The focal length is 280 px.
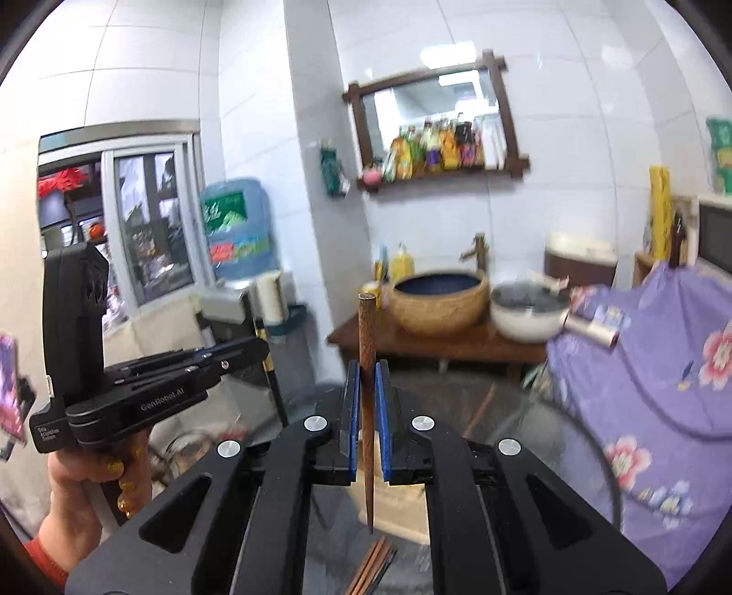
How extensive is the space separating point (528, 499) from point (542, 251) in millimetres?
1212

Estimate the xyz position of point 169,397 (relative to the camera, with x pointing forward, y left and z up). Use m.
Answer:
(0.104, 0.094, -0.049)

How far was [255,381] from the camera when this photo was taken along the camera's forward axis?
109.2 cm

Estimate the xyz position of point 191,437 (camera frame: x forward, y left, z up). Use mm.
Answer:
(680, 548, -449)

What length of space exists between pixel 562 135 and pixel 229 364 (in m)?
1.283

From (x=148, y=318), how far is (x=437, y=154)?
1.325 metres

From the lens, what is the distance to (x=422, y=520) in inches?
10.50

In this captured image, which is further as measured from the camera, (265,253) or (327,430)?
(265,253)

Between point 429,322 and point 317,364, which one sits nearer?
point 429,322

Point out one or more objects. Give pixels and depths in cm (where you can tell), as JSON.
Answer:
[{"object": "beige holder", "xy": [403, 508], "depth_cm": 27.2}, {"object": "brown wooden chopstick", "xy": [367, 330]}]

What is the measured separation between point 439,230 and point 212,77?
1.410m

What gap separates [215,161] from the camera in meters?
1.105

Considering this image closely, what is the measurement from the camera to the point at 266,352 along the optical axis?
0.192 metres

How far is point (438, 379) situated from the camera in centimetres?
70.2

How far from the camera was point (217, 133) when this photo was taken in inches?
42.61

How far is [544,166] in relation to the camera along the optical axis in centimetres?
88.4

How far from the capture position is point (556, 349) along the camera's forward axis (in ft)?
2.253

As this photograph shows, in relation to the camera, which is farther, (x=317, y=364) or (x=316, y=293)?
(x=317, y=364)
